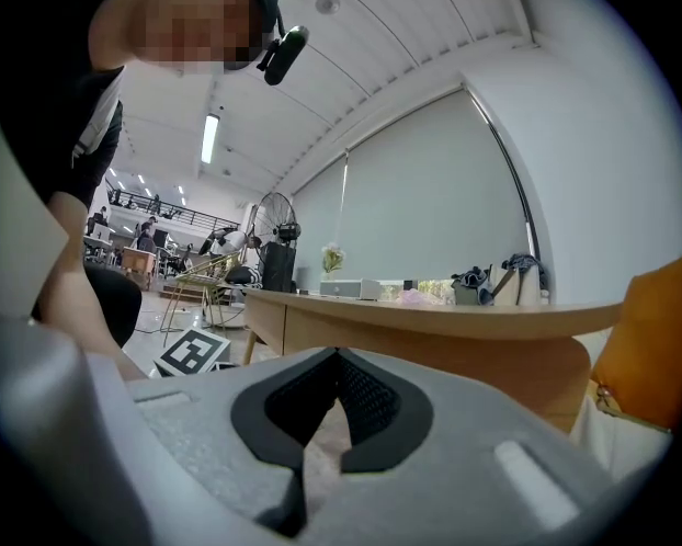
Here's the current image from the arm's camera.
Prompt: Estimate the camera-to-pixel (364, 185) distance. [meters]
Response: The depth is 1.79m.

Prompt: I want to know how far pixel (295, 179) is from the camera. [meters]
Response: It's about 2.99m away.

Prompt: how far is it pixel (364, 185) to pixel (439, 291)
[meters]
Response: Estimated: 1.42m.

